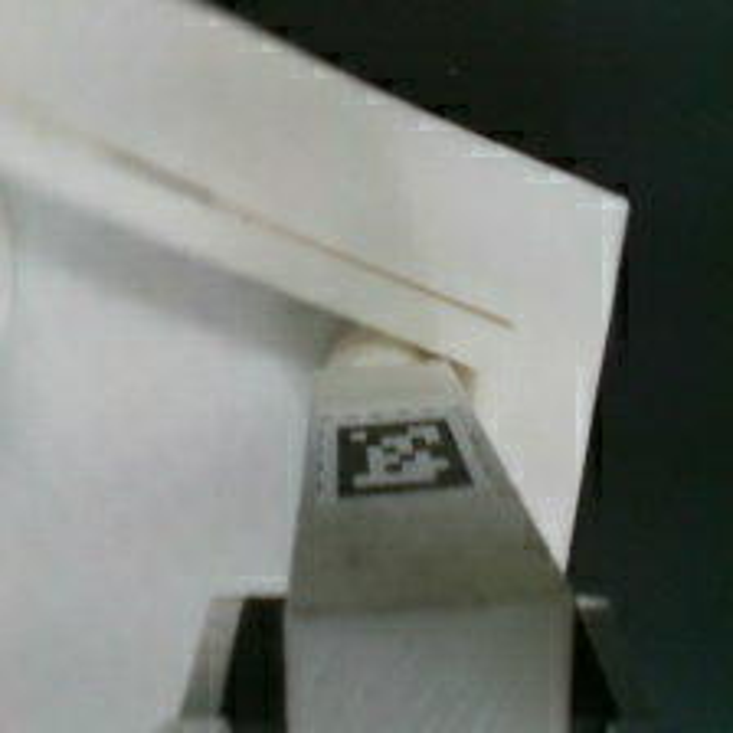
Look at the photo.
larger camera distance the point at x=404, y=292 or the point at x=515, y=112: the point at x=515, y=112
the point at x=413, y=119 distance from lens: 11 cm
est. distance the point at x=413, y=119 to the point at x=227, y=50: 4 cm
the point at x=652, y=623 depth estimate: 16 cm
